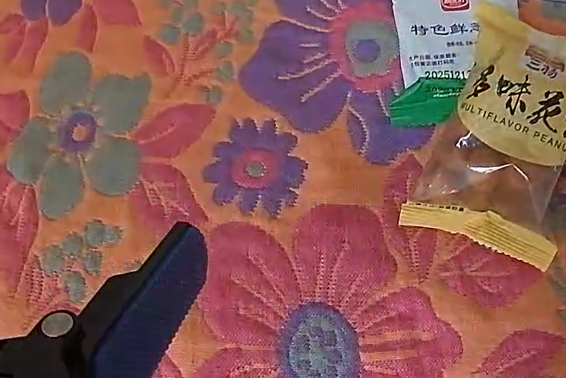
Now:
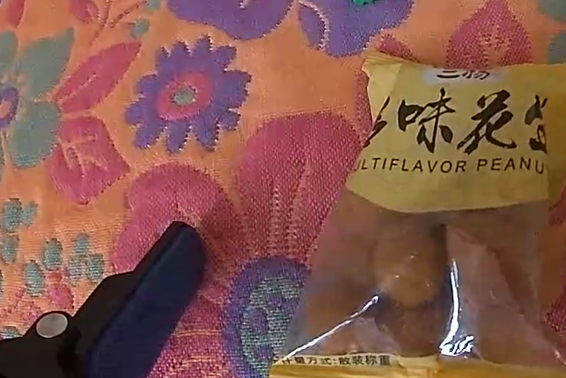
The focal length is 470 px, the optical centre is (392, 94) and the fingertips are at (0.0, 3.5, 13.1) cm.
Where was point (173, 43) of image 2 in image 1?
[244, 118]
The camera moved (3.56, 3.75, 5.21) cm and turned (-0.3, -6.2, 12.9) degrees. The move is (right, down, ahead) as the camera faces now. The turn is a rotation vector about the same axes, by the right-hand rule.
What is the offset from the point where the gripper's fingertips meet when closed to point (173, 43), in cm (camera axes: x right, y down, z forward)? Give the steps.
In image 1: (244, 118)
Lens distortion: too large to triangulate
Depth by eye ≈ 14.4 cm
Right of the camera ≈ -7.3 cm
Down from the camera ≈ -1.7 cm
From the fingertips = (right, down, depth) - fingertips = (-7.3, -1.7, 14.4) - (0.0, 3.5, 13.1) = (-7.3, -5.2, 1.3) cm
Between the fingers? no
